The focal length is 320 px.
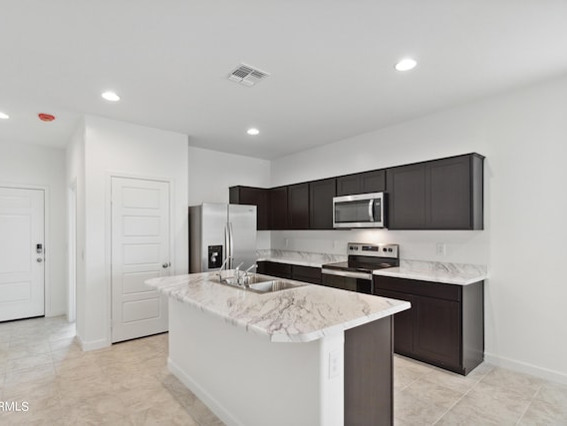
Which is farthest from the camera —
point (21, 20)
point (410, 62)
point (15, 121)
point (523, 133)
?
point (15, 121)

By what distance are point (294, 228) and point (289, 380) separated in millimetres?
3563

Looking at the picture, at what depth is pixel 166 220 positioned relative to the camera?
14.1 ft

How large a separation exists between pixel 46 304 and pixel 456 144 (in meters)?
6.31

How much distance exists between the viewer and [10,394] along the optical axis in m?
2.66

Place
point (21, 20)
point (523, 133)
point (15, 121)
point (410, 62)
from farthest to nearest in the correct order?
point (15, 121), point (523, 133), point (410, 62), point (21, 20)

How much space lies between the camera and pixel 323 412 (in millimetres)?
1608

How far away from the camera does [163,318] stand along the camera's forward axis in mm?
4248

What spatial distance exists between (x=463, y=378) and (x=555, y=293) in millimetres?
1107

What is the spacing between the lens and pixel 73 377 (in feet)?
9.75

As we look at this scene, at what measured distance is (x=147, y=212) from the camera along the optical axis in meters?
4.12

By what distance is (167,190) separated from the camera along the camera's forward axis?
14.1 ft

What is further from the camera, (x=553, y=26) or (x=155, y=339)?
(x=155, y=339)

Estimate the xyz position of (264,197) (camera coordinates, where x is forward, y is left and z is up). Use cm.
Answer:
(577, 34, 29)

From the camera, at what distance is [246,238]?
4851mm

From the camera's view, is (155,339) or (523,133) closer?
(523,133)

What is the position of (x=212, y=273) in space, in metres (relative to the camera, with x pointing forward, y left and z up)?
(3.30, 0.73, -0.62)

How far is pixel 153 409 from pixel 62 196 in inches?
167

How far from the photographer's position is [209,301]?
2133 mm

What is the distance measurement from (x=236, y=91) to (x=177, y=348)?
2494mm

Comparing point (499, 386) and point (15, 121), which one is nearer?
point (499, 386)

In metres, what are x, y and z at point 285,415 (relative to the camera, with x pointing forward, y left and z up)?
(1.80, -0.01, -1.13)

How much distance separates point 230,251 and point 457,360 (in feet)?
9.65
